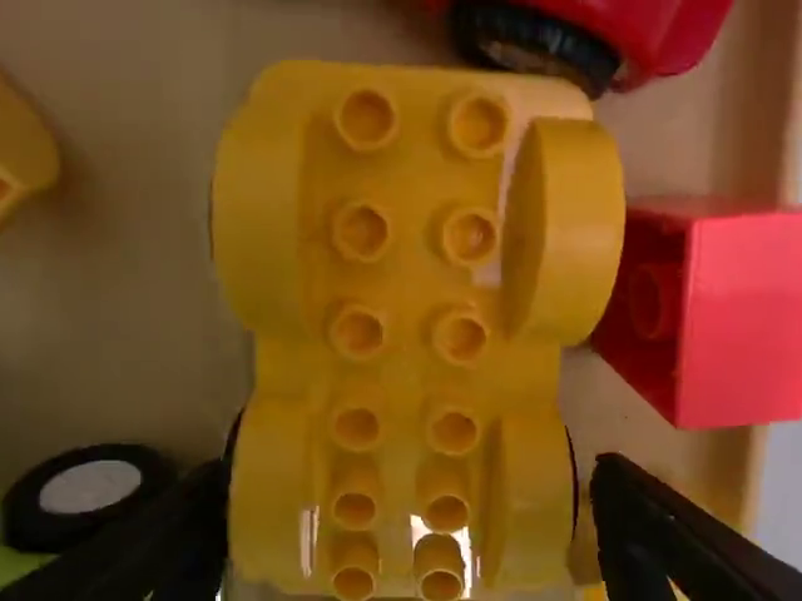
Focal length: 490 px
[INFO] the red car at (603, 44) from gripper fingertips: 8.0cm
[INFO] the yellow block at (410, 268) from fingertips, gripper axes: left by 0.1cm, then up by 4.5cm, then back by 0.2cm
[INFO] hand move to the red block at (699, 328): right by 4.0cm, then up by 3.9cm, then back by 1.0cm
